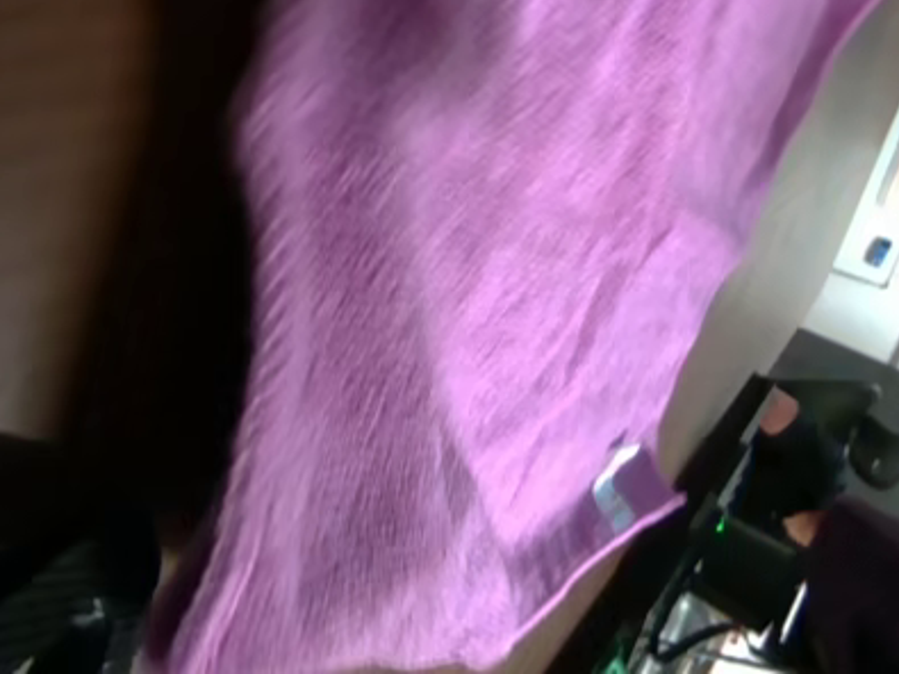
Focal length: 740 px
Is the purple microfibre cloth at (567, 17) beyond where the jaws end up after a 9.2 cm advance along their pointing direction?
No
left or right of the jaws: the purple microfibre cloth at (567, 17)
Right
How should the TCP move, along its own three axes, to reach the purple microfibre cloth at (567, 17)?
Right 1.8 cm, up 5.3 cm, forward 7.0 cm
